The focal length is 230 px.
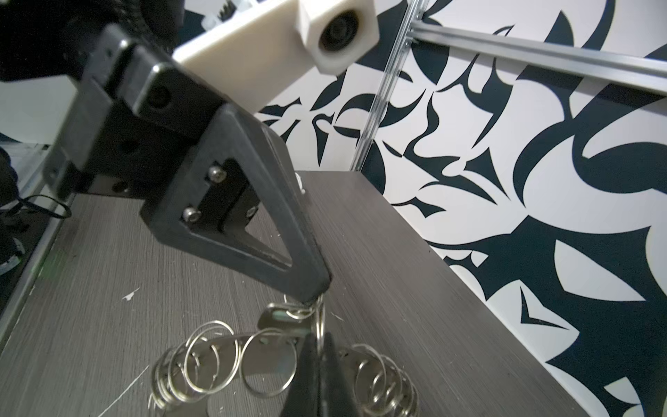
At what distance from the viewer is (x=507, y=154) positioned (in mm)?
478

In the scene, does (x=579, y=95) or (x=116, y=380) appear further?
(x=579, y=95)

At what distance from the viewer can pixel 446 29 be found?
1.777ft

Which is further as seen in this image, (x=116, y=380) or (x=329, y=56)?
(x=116, y=380)

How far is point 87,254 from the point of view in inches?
13.34

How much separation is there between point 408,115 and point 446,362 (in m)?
0.578

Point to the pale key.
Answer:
[278, 315]

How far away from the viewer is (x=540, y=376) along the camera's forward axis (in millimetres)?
391

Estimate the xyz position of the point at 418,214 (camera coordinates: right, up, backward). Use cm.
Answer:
(28.1, -1.0, -65.9)

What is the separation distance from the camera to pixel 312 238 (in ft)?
0.318

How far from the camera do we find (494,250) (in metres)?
0.501

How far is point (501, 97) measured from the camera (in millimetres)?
479

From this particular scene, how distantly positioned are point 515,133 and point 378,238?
0.336m

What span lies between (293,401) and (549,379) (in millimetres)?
557

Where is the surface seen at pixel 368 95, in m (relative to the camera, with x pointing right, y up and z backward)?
(0.155, 0.341, -0.735)

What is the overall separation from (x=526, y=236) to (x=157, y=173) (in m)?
0.596

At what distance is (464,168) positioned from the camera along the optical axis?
1.799 ft
